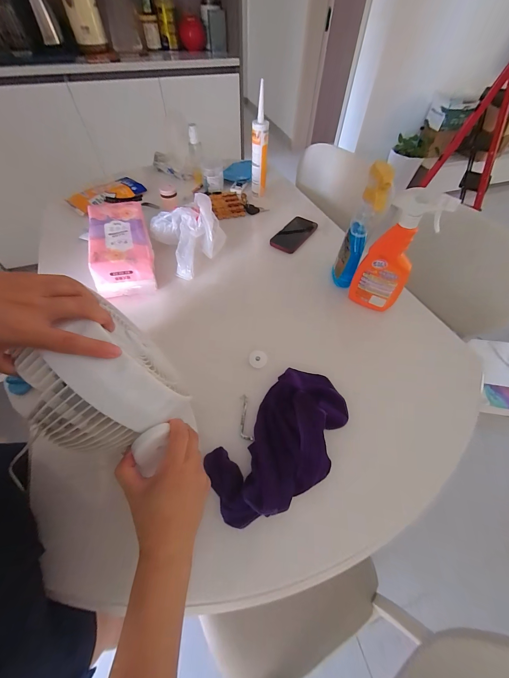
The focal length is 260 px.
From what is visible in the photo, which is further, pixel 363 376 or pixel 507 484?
pixel 507 484

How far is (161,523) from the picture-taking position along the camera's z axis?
26.0 centimetres

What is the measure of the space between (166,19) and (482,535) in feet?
9.124

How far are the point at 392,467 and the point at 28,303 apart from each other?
561 mm

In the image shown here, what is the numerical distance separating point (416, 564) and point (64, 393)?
1516 millimetres

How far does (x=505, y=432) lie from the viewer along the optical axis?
48.89 inches

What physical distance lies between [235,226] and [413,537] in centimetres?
153.5

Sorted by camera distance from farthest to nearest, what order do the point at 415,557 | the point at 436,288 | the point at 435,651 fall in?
1. the point at 415,557
2. the point at 436,288
3. the point at 435,651

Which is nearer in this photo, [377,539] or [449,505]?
[377,539]

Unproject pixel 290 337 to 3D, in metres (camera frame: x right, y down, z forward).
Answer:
(0.084, -0.004, 0.609)

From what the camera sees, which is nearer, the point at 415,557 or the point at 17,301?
the point at 17,301

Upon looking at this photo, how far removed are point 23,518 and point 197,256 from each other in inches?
23.03

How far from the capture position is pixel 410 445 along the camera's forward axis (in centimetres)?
47.5

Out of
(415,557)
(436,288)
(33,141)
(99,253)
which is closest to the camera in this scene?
(99,253)

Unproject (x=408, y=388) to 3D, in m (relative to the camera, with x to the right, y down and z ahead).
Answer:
(0.313, 0.100, 0.529)

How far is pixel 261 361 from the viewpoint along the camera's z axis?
1.705 feet

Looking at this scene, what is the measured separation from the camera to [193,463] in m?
0.288

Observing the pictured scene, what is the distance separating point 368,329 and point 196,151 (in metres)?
0.847

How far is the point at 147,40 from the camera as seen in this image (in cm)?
130.7

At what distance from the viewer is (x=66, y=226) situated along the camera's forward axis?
152.8 cm

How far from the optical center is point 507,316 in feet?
2.162

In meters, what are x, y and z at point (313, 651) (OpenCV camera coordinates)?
(0.113, 0.602, 0.499)

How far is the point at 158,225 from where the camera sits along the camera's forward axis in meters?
0.660
